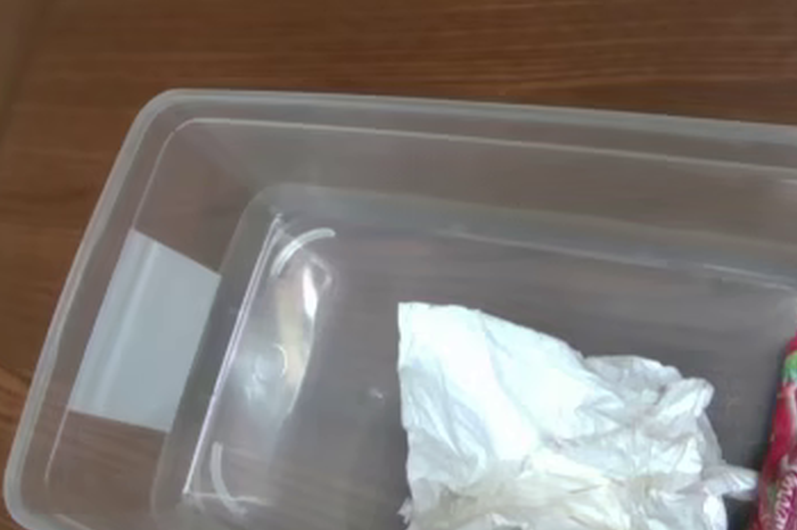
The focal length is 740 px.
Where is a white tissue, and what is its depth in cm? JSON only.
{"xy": [565, 462], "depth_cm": 27.1}
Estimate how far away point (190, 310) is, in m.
0.354
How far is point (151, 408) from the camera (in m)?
0.346
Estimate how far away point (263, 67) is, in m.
0.437
